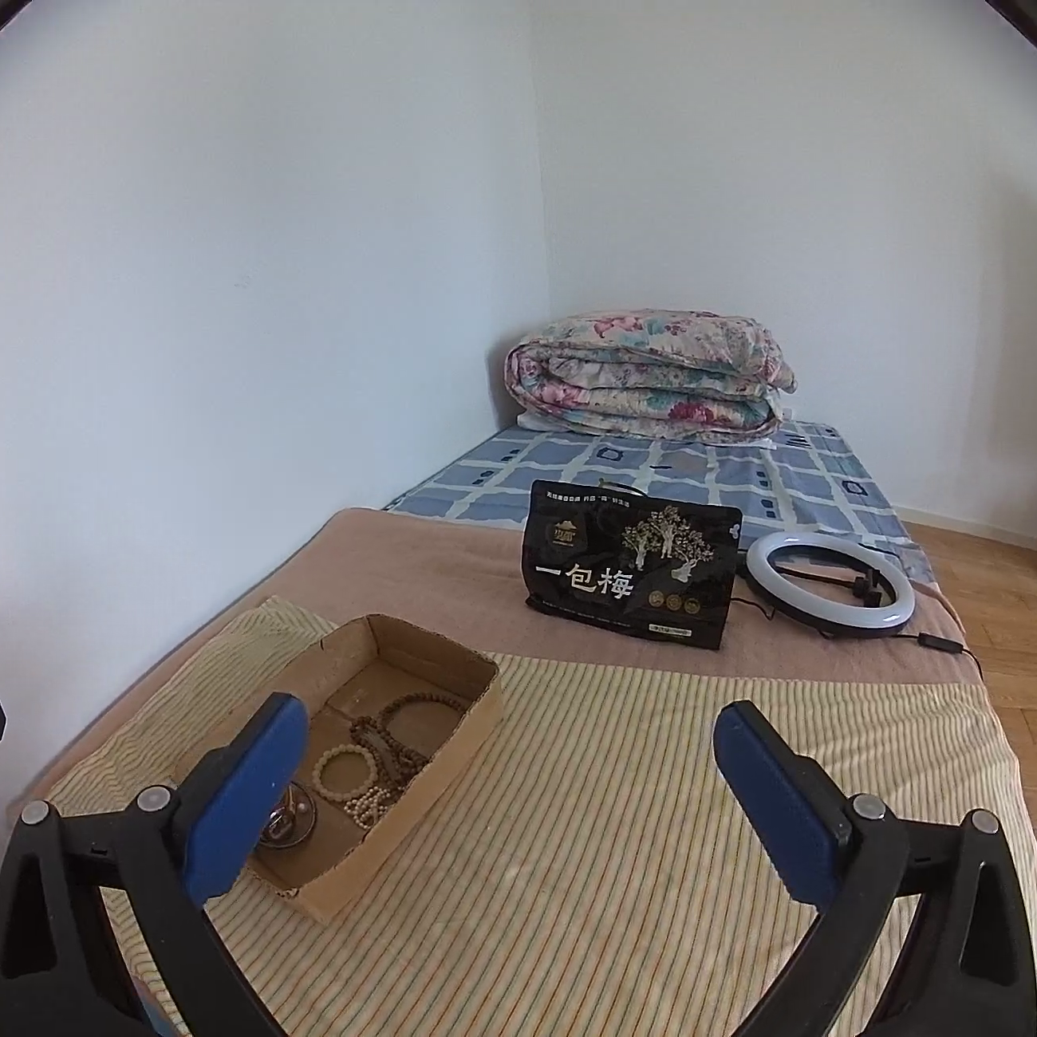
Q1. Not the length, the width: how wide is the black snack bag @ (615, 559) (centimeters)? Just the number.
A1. 14.9

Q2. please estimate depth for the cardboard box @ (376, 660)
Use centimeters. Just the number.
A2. 49.4

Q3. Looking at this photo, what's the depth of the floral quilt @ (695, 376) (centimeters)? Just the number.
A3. 107.8

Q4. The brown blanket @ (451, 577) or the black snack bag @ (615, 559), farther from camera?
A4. brown blanket

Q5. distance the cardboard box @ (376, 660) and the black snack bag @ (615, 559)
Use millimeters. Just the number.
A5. 274

